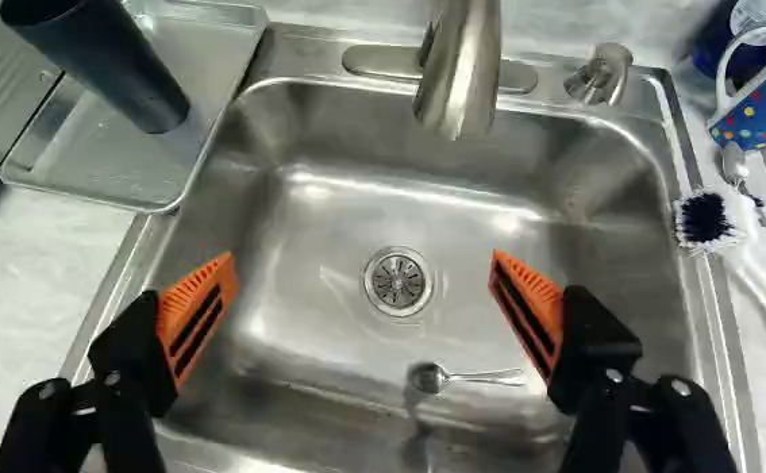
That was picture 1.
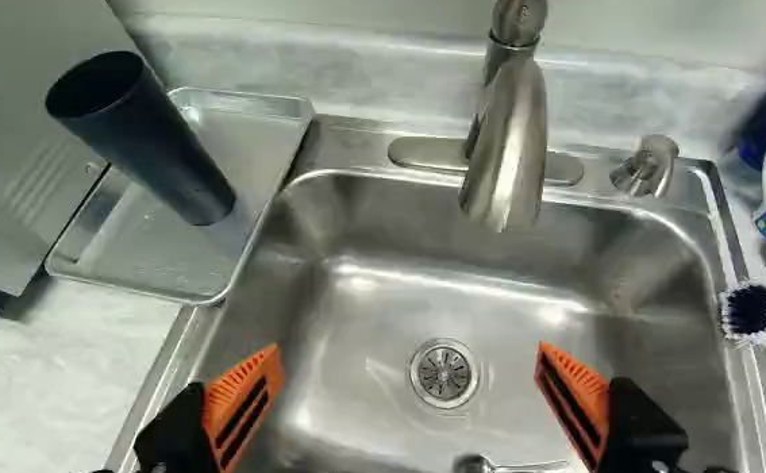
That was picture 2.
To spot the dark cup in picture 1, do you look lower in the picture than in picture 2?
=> No
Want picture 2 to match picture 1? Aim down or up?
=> Down
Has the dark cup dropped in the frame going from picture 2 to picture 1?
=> No
